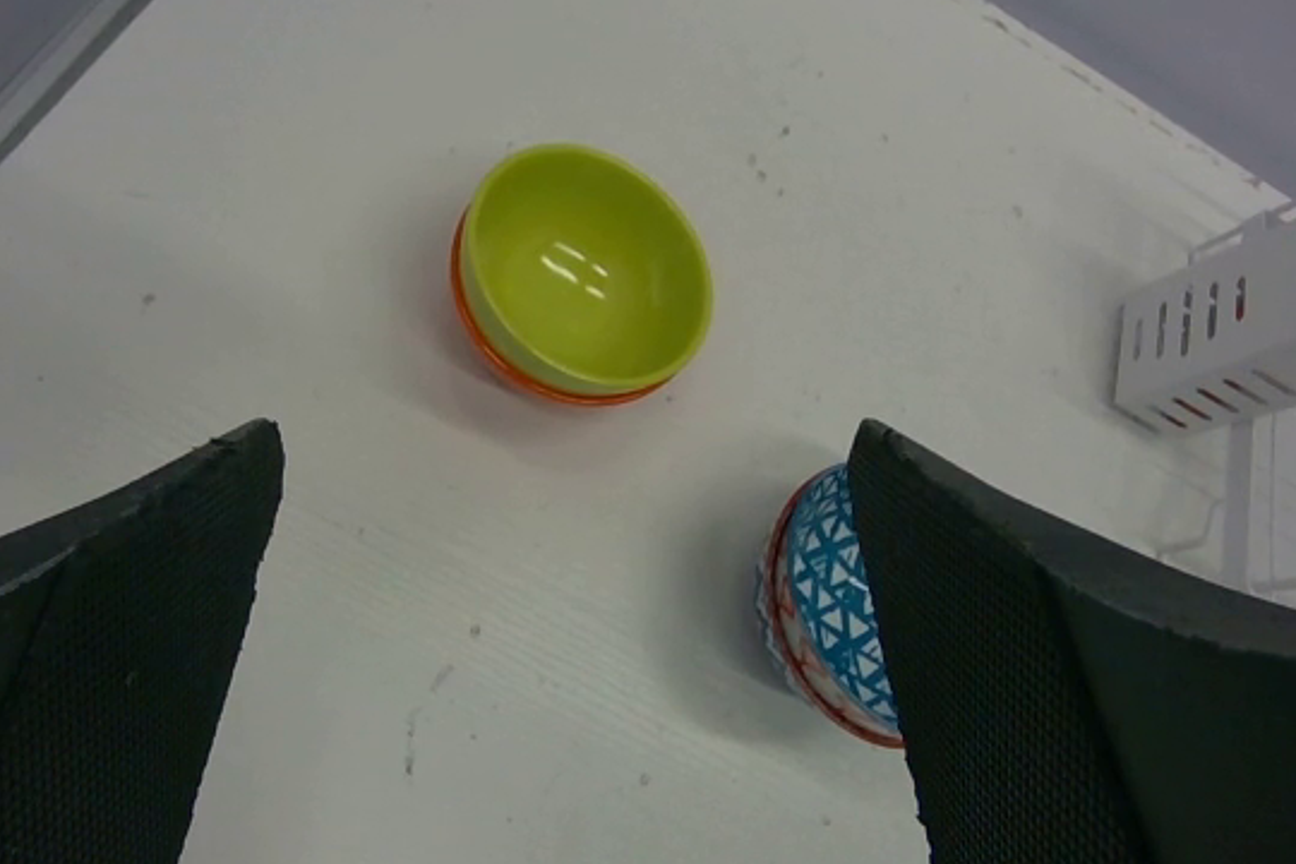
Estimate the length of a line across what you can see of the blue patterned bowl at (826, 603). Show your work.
Physical span ≈ 8.9 cm
Edges: (793, 495), (840, 725)
Span in the image = sqrt((840 - 793)^2 + (725 - 495)^2) = 235 px
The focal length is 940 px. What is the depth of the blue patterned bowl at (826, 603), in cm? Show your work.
Depth = focal length * physical span / span in the image = 940 * 8.9 / 235 = 35.6 cm
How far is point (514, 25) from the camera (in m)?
0.50
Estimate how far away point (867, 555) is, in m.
0.14
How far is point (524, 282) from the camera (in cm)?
41.6
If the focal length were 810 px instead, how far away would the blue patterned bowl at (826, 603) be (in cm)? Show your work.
Depth = focal length * physical span / span in the image = 810 * 8.9 / 235 = 30.7 cm
